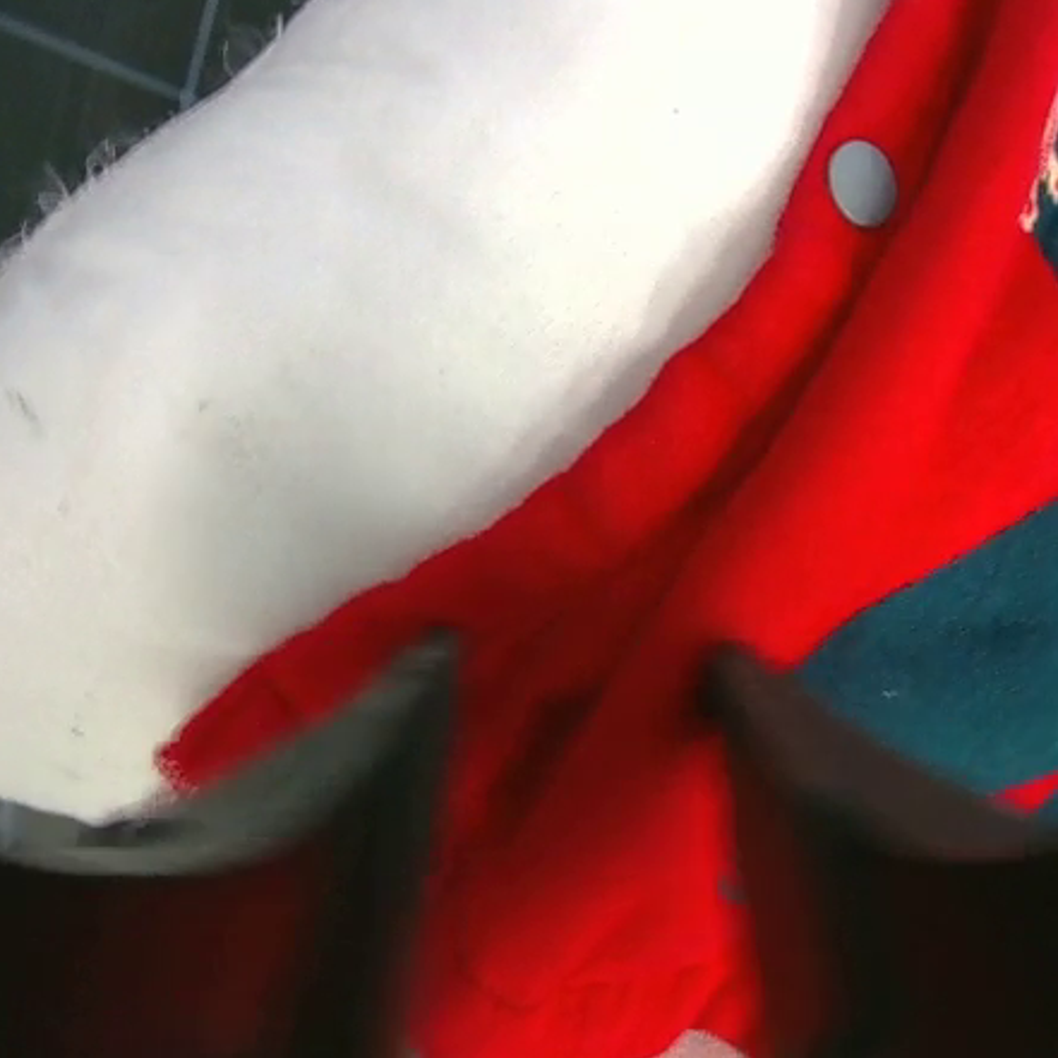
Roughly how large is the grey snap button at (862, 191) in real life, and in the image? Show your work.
Physical size ~ 1.4 cm
Edges: (862, 142), (862, 226)
Apparent size = 226 - 142 = 84 px
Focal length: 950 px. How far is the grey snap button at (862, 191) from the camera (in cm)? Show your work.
Depth = focal length * physical size / apparent size = 950 * 1.4 / 84 = 15.8 cm
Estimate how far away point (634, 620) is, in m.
0.141
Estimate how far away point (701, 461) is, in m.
0.147
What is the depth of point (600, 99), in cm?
14.4
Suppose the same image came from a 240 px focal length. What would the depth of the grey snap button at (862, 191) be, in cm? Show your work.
Depth = focal length * physical size / apparent size = 240 * 1.4 / 84 = 4.0 cm
